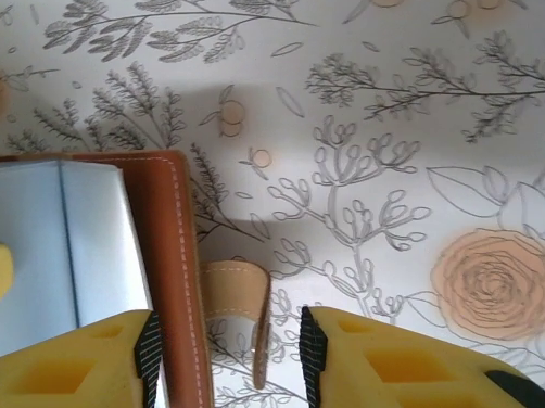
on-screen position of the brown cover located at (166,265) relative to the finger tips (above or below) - Above.
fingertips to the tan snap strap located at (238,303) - 7cm.
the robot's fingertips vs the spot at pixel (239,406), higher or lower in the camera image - Higher.
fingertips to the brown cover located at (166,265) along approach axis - 4cm.
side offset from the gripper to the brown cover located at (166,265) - Left 2cm.
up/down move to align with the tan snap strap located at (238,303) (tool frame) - Down 4cm.
